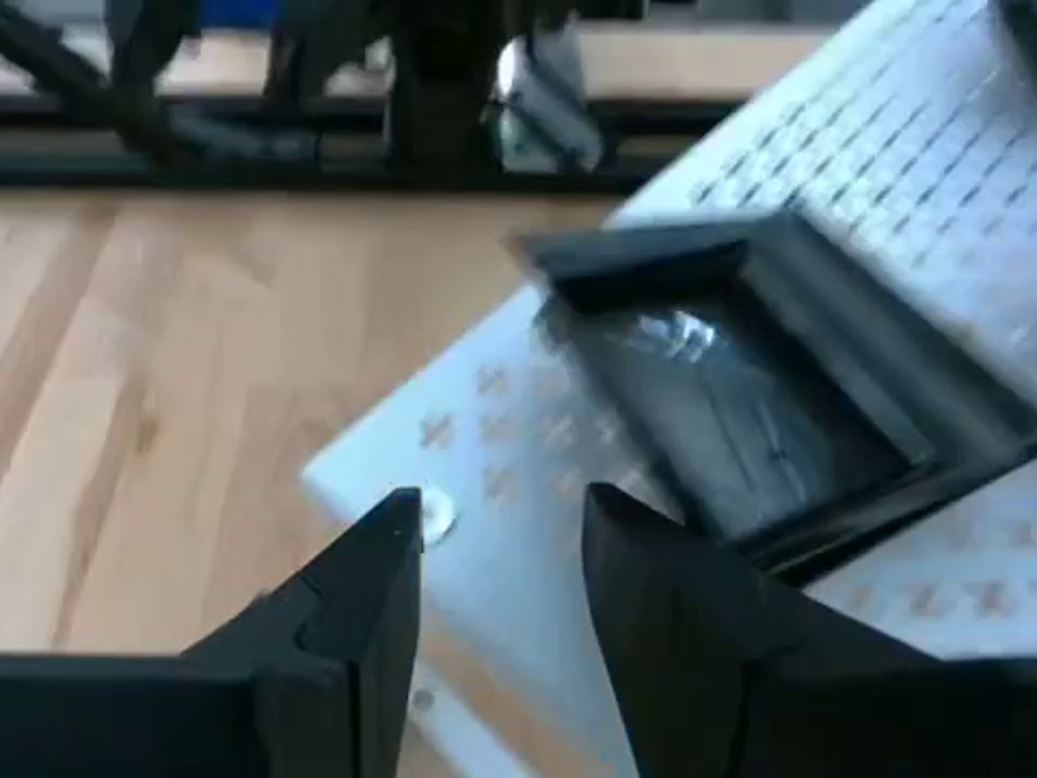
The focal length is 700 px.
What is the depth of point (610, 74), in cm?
41.0
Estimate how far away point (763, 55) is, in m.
0.429
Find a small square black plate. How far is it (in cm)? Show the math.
Location: (817, 418)
Endpoints: (582, 234), (922, 515)
Span in pixels = sqrt((922 - 582)^2 + (515 - 234)^2) = 441 px
Real span ≈ 7.6 cm
Distance = focal length * real span / span in pixels = 700 * 7.6 / 441 = 12.1 cm
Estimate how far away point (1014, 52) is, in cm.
18.5
